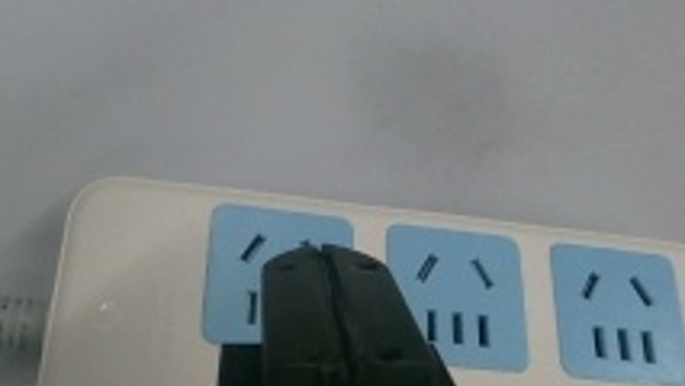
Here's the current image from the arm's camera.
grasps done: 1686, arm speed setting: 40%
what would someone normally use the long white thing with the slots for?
plugging in electrical devices
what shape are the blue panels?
squares with rounded corners
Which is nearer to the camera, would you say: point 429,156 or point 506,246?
point 506,246
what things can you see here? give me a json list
["power strip", "black gripper", "cord"]
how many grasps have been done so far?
1686 grasps
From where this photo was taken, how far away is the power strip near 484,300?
approx. 17.0 centimeters
